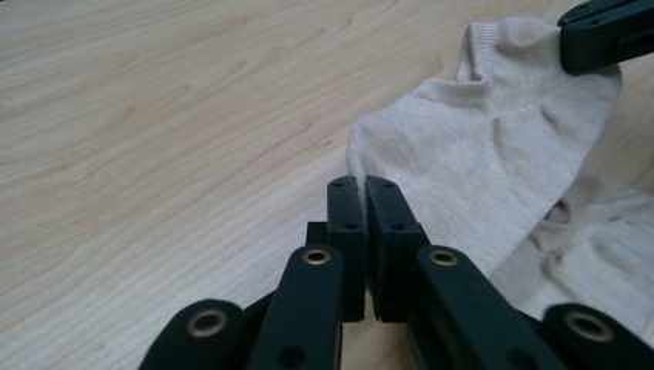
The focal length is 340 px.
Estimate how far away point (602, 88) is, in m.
0.15
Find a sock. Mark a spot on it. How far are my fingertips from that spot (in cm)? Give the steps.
Where the fingertips would meet: at (355, 207), depth ≈ 11.4 cm
Sock: at (480, 142), depth ≈ 15.1 cm
Ahead = object depth - fingertip depth = 15.1 - 11.4 = 3.7 cm
Right of the fingertips ≈ 6.0 cm
Down from the fingertips ≈ -2.7 cm
Distance = √(ahead² + right² + down²) = √(3.7² + 6.0² + (-2.7)²) = 7.5 cm
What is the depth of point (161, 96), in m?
0.25
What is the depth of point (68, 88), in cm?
25.5
